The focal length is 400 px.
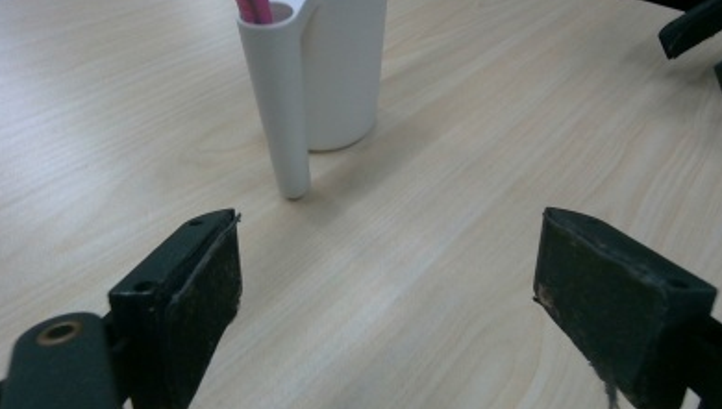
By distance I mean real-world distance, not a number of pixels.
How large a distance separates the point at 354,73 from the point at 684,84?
0.889 ft

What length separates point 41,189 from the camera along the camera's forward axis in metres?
0.218

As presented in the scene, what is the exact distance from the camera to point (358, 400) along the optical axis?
0.152 meters

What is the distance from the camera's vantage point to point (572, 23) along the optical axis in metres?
0.375

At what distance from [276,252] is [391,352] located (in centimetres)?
7.2

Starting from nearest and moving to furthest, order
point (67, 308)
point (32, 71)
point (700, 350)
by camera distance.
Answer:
point (700, 350) → point (67, 308) → point (32, 71)

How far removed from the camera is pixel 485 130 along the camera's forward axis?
26.3 cm

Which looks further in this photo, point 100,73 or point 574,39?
point 574,39

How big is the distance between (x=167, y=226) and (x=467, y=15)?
0.327 meters

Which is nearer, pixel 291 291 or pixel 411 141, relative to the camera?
pixel 291 291

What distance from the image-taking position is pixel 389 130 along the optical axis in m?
0.260

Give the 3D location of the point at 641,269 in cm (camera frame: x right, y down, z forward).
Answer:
(4.8, 1.1, 6.8)

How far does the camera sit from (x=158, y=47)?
0.326 m

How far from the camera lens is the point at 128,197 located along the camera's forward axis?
0.217 m

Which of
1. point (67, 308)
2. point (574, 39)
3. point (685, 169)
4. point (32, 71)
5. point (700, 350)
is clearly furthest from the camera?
point (574, 39)

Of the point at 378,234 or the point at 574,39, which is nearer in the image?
the point at 378,234

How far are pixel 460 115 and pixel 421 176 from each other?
68 millimetres

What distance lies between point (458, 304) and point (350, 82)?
0.124 m

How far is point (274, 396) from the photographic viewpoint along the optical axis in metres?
0.152

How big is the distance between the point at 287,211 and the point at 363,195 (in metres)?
0.042

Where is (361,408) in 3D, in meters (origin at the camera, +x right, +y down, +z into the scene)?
(0.000, 0.076, 0.151)

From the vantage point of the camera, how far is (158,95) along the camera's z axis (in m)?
0.281

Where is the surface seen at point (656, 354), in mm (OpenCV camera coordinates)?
(48, 25, 66)
